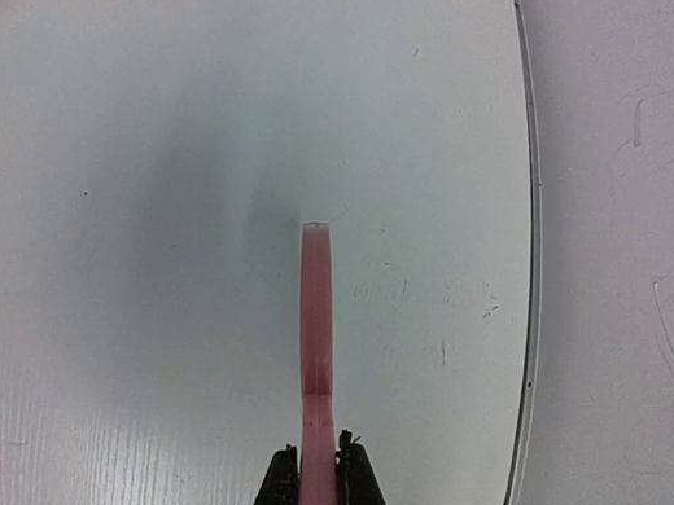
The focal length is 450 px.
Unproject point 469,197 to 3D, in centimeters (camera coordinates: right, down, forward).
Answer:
(11.3, -4.6, 36.4)

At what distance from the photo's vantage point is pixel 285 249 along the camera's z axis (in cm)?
29.4

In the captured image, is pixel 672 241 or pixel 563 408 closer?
pixel 672 241

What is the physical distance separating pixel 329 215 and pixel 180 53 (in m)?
0.16

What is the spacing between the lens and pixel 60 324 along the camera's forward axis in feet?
0.75

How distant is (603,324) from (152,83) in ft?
1.31

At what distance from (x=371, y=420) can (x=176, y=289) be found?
16.0 centimetres

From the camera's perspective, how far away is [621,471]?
27.7 centimetres

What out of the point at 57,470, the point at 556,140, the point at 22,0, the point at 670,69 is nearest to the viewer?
the point at 57,470

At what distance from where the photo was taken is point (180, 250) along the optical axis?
0.27 metres

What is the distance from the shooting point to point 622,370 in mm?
302

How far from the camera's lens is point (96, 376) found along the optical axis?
23.3 centimetres

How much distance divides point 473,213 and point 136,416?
29.7 cm

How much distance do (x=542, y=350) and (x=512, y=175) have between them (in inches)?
6.55

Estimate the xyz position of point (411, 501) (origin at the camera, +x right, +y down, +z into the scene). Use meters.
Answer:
(0.058, 0.190, 0.300)

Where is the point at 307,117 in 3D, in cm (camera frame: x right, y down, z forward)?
(-2.1, -9.9, 31.6)

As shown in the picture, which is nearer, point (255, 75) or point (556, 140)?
point (255, 75)

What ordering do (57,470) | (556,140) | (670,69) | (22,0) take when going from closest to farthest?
1. (57,470)
2. (22,0)
3. (670,69)
4. (556,140)

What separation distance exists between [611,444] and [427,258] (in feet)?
0.73

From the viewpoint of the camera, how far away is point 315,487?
0.259ft

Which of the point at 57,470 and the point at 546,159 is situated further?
the point at 546,159

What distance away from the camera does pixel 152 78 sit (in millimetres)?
274

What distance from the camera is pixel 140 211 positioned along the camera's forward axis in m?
0.26
